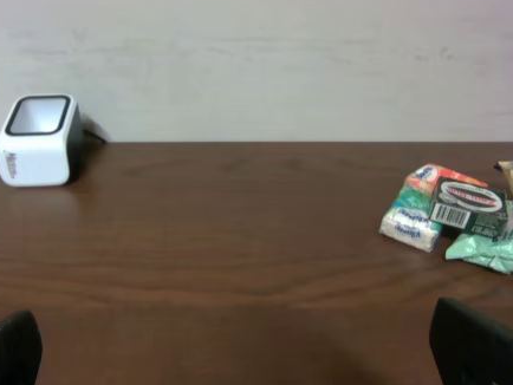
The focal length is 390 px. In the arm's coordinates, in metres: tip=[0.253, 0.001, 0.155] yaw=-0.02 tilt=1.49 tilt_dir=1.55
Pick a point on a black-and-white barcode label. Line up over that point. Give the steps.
Black-and-white barcode label: at (449, 215)
Going straight down, the gripper lands: below the image
Gap right in the image: about 0.213 m
Gap up in the image: about 0.251 m
Image right, in the arm's axes = (cos(yaw), sin(yaw)) = (cos(-0.02), sin(-0.02)) = (1.000, -0.020)
Image up, in the arm's axes = (-sin(yaw), cos(yaw)) = (0.020, 1.000)
Move = gap right * image right + gap up * image up = 0.213 * (1.000, -0.020) + 0.251 * (0.020, 1.000) = (0.218, 0.247) m
Goal = tip + move = (0.253, 0.001) + (0.218, 0.247) = (0.471, 0.248) m
Length of the move = sqrt(0.218^2 + 0.247^2) = 0.329 m
Lined up before the move (within 0.02 m)? 0.329 >= 0.02, so no
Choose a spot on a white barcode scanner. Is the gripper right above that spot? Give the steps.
White barcode scanner: at (39, 141)
Going straight down, the gripper lands: below the image
Gap right in the image: about -0.231 m
Gap up in the image: about 0.372 m
Image right, in the arm's axes = (cos(yaw), sin(yaw)) = (cos(-0.02), sin(-0.02)) = (1.000, -0.020)
Image up, in the arm's axes = (-sin(yaw), cos(yaw)) = (0.020, 1.000)
Move = gap right * image right + gap up * image up = -0.231 * (1.000, -0.020) + 0.372 * (0.020, 1.000) = (-0.224, 0.377) m
Goal = tip + move = (0.253, 0.001) + (-0.224, 0.377) = (0.029, 0.378) m
Length of the move = sqrt((-0.224)^2 + 0.377^2) = 0.439 m
Lined up (within 0.02 m)? 0.439 >= 0.02, so no
